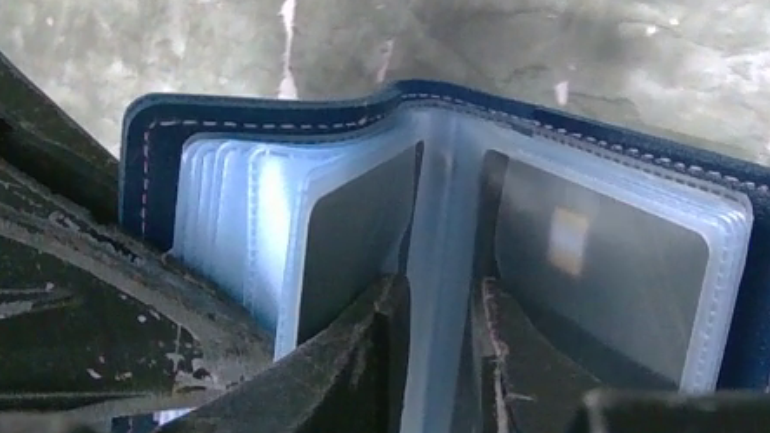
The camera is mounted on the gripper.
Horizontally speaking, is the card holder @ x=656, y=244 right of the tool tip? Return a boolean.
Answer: true
